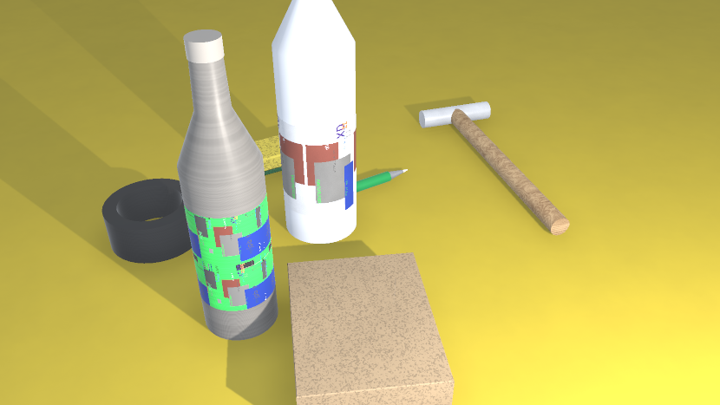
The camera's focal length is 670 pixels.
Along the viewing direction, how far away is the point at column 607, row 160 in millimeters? 959 mm
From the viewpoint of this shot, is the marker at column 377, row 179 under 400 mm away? no
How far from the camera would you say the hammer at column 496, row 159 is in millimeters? 918 mm
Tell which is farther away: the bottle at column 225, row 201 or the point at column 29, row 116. the point at column 29, row 116
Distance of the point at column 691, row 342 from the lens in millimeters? 665 mm
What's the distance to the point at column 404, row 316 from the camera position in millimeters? 623 mm
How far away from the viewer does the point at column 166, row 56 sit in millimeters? 1293 mm
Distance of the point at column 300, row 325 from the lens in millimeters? 613 mm
